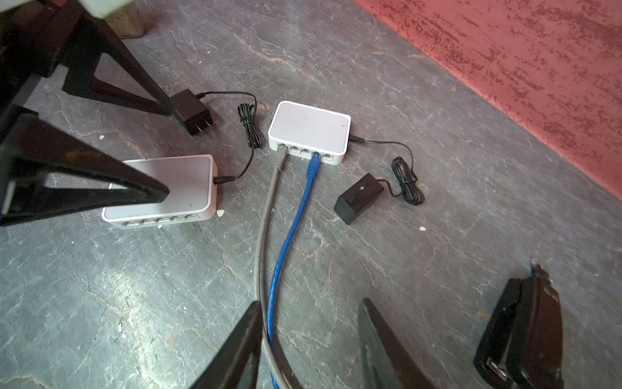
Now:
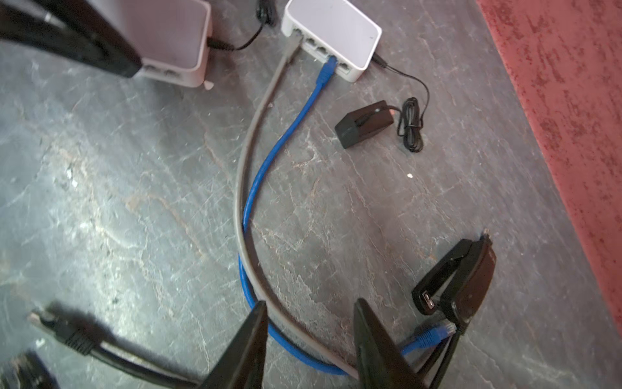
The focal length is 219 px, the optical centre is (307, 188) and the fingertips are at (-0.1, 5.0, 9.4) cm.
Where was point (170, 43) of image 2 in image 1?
[186, 193]
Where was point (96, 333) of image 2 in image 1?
out of view
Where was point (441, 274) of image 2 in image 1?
[501, 331]
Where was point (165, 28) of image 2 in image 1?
[181, 184]
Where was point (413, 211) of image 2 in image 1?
[439, 265]
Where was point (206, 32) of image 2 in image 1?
[211, 175]
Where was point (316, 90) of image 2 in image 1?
[308, 184]
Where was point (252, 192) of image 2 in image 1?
[271, 297]
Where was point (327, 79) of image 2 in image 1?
[316, 171]
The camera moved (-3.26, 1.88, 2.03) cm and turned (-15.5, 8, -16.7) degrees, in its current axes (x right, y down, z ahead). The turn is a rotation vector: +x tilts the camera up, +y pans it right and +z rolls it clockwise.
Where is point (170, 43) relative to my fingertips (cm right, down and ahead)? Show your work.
Match in image 1: (186, 193)
Lens distortion: small, but non-square pixels can throw off triangulation
Estimated depth ≈ 18.2 cm
Right of the camera ≈ -11.4 cm
Down from the camera ≈ -11.4 cm
Offset = (right, down, depth) − fingertips = (-11.4, -11.4, 18.2) − (-0.1, 5.0, 9.4) = (-11.3, -16.4, 8.8) cm
Is that point where the fingertips would close? no
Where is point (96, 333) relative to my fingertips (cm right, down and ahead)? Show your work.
Match in image 1: out of view, so can't triangulate
Estimated depth ≈ 15.5 cm
Right of the camera ≈ -15.0 cm
Down from the camera ≈ 9.6 cm
Offset = (right, down, depth) − fingertips = (-15.0, 9.6, 15.5) − (-0.1, 5.0, 9.4) = (-14.9, 4.6, 6.1) cm
Is that point where the fingertips would close? no
